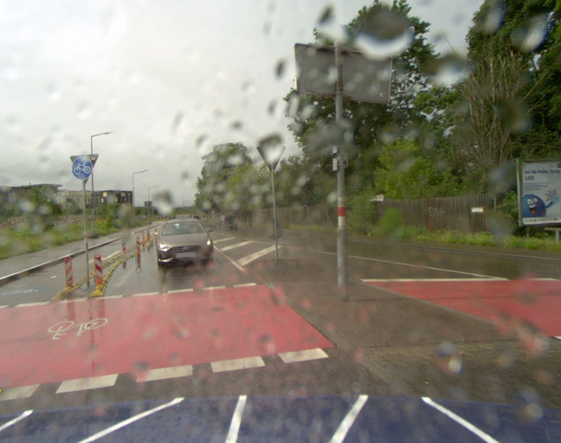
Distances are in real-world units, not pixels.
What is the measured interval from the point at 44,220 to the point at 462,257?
125ft

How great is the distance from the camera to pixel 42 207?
33778 millimetres

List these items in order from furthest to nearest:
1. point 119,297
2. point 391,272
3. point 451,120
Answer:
point 451,120, point 391,272, point 119,297

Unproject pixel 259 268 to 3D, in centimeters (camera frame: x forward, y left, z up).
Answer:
(953, 63, -126)

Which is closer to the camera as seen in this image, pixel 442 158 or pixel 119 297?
pixel 119 297

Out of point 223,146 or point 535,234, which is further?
point 223,146

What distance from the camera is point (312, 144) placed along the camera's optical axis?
113ft

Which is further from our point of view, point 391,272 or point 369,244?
point 369,244

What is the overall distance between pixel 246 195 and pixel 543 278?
118 ft

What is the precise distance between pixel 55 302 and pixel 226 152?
52267 millimetres

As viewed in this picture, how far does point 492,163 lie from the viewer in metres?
16.4

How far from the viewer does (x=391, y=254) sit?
20.4m

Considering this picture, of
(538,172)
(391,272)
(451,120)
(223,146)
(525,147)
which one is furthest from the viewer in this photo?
(223,146)

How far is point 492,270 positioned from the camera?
15472mm

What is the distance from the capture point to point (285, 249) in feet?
53.0

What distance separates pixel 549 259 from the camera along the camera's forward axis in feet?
38.4

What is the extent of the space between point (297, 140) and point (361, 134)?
713 cm

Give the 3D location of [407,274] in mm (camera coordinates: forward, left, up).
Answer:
(9744, -3210, -1371)

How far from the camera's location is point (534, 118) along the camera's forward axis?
17.5 metres

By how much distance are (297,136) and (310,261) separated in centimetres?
2954

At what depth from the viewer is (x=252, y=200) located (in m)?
47.3

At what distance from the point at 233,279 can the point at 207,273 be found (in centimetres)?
132

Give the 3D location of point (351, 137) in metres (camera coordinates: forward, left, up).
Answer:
(38.04, -7.05, 8.72)
